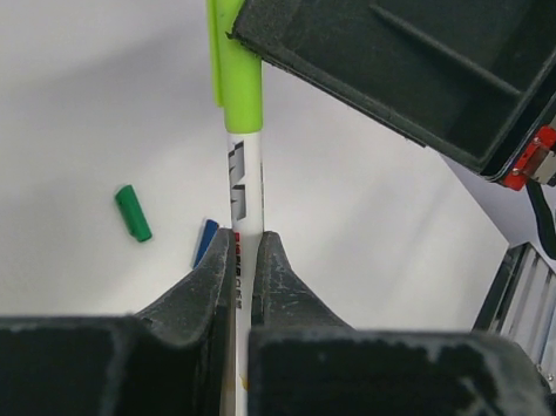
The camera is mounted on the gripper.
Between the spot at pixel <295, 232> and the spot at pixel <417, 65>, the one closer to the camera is the spot at pixel <417, 65>.
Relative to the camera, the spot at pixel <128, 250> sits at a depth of 318 millimetres.
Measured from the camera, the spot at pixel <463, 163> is 129 millimetres away.
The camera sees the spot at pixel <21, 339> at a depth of 34 millimetres.
